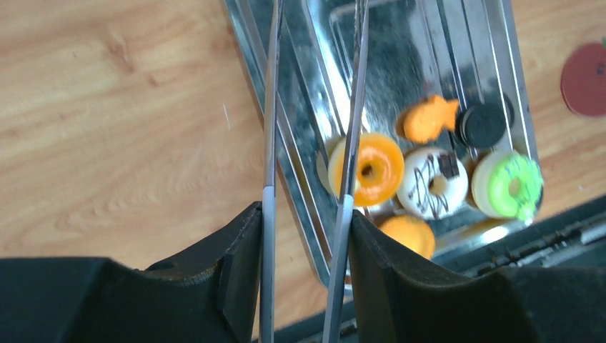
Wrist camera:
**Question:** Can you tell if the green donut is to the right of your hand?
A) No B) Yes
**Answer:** B

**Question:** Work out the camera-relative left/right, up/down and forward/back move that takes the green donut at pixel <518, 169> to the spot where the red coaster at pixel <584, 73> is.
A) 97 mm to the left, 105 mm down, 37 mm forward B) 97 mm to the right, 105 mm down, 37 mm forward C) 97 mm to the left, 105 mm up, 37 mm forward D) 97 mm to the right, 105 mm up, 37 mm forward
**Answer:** D

